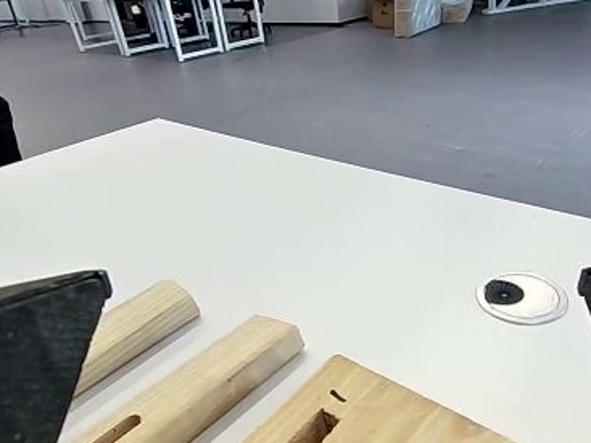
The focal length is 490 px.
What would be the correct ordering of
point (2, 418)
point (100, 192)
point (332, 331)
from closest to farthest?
point (2, 418), point (332, 331), point (100, 192)

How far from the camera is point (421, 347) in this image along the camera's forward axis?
0.961 feet

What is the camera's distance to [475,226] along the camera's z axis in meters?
0.409

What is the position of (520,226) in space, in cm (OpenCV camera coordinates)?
(18.9, 0.4, 39.8)

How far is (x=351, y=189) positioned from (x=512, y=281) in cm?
21.5

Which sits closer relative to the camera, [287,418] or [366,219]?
[287,418]

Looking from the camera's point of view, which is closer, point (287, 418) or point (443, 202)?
point (287, 418)

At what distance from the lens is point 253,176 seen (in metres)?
0.586

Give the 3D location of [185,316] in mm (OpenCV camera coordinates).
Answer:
(-77, 68, 350)

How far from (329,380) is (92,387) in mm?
158

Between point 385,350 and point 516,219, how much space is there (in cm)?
19.4

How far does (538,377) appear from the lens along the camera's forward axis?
0.257m

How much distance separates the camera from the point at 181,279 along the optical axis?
408 millimetres

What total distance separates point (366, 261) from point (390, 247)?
0.027m

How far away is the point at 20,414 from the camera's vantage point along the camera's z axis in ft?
0.233

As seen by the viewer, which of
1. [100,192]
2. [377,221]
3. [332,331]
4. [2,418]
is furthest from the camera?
[100,192]

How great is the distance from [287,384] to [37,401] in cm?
22.2

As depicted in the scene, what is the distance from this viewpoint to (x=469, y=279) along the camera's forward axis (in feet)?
1.134

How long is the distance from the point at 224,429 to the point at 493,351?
0.162 m

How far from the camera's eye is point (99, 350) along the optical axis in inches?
12.16

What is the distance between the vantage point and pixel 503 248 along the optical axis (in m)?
0.372

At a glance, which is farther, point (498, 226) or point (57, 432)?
point (498, 226)

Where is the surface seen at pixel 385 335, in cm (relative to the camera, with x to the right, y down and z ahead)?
(5.8, 7.4, 30.7)
